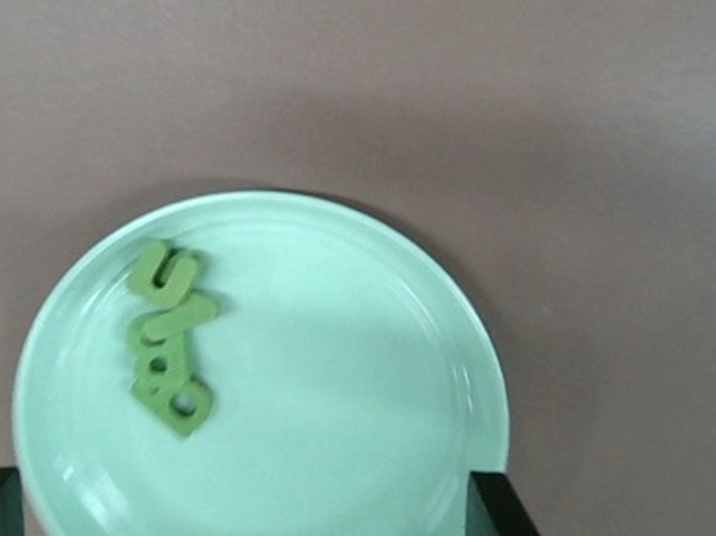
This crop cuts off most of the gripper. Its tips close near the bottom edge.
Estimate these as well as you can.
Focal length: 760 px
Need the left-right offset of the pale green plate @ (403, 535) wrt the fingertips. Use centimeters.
right by 5.9 centimeters
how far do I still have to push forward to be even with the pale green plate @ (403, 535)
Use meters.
around 0.159 meters
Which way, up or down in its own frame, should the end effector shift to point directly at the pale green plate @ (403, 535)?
down
